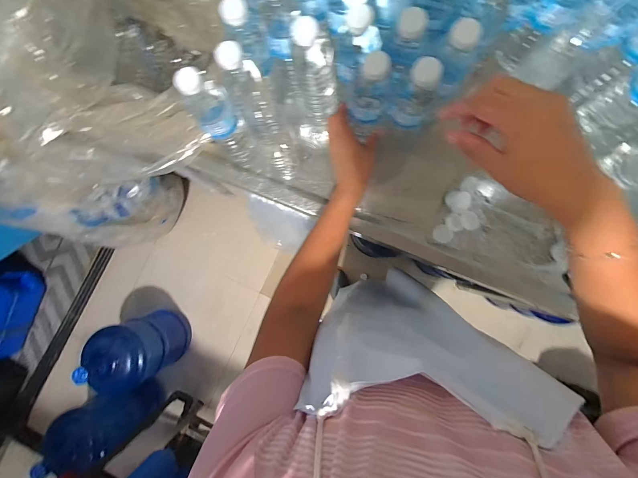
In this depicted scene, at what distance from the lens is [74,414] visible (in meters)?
1.02

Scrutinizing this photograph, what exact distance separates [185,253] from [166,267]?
12.5 centimetres

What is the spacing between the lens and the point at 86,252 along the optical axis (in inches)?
55.59

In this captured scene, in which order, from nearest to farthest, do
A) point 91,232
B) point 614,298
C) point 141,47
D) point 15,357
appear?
point 614,298 < point 141,47 < point 91,232 < point 15,357

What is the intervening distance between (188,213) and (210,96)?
130.7cm

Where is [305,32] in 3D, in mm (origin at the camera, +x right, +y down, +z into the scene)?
(-17, -260, 364)

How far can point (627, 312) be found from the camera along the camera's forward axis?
0.859ft

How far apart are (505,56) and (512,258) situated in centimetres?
35.6

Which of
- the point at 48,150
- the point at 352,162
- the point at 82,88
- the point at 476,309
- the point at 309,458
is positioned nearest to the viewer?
the point at 309,458

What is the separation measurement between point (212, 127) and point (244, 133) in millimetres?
86

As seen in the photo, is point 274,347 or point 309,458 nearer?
point 309,458

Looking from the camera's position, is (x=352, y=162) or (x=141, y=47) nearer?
(x=352, y=162)

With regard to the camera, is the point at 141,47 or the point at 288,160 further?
the point at 141,47

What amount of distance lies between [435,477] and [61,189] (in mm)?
1088

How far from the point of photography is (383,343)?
30.6cm

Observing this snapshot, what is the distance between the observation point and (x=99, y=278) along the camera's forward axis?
59.61 inches

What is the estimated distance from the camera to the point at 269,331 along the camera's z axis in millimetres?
386

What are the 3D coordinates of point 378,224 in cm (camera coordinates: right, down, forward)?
(11.1, -2.6, 53.5)

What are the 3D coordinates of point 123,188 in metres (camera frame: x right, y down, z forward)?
(-0.696, -0.179, 1.028)

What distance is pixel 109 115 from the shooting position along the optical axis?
1.782 feet

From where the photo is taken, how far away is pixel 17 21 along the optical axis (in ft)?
1.45

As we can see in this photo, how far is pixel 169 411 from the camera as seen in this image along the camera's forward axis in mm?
1320

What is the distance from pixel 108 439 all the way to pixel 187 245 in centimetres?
92.8
